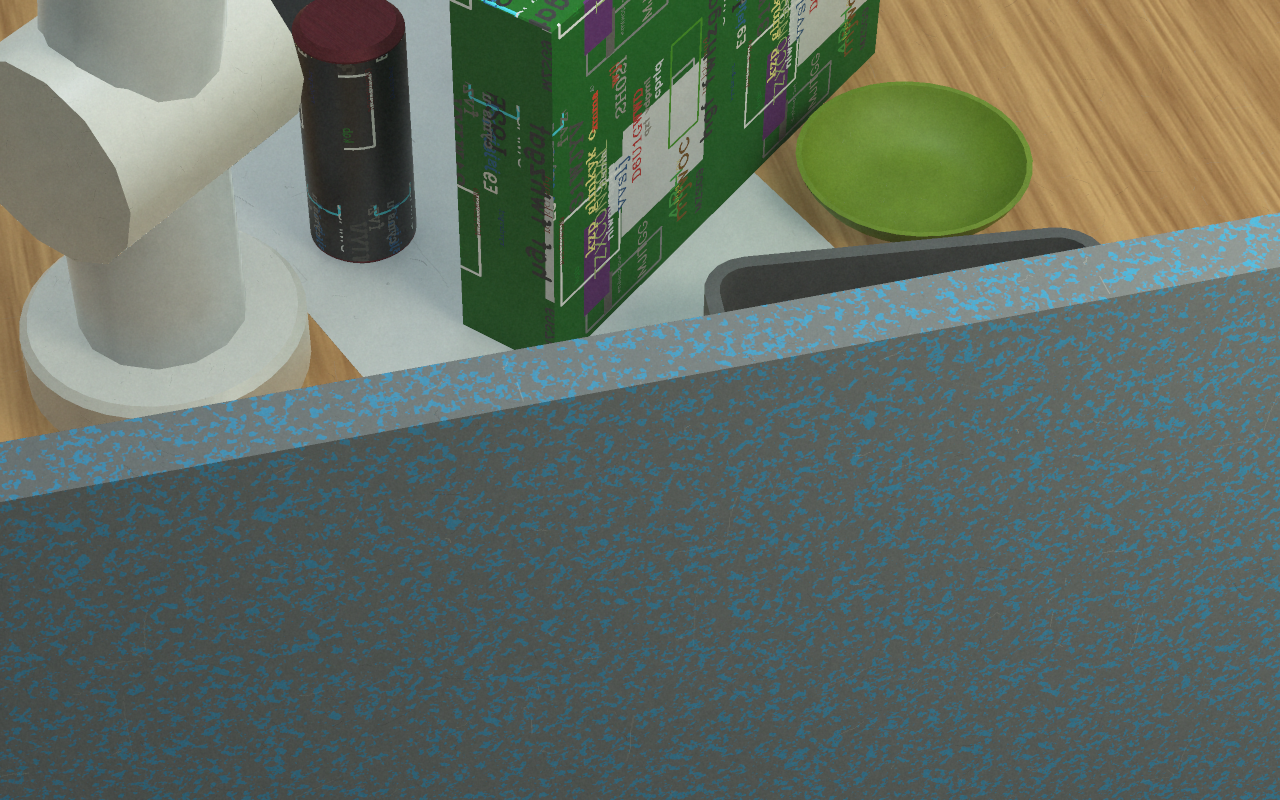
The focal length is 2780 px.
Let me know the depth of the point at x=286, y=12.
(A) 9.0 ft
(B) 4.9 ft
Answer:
B
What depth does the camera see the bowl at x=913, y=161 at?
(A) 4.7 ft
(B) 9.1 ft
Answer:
A
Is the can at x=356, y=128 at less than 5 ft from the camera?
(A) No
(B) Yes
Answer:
B
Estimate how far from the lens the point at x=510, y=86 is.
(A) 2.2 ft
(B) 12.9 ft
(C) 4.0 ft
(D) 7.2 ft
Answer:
C
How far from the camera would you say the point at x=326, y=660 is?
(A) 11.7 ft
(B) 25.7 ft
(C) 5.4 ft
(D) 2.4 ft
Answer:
D
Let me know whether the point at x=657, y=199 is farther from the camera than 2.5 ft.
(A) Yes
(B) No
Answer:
A
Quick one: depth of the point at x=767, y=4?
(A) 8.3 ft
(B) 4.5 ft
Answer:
B
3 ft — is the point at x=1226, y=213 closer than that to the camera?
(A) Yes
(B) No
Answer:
B
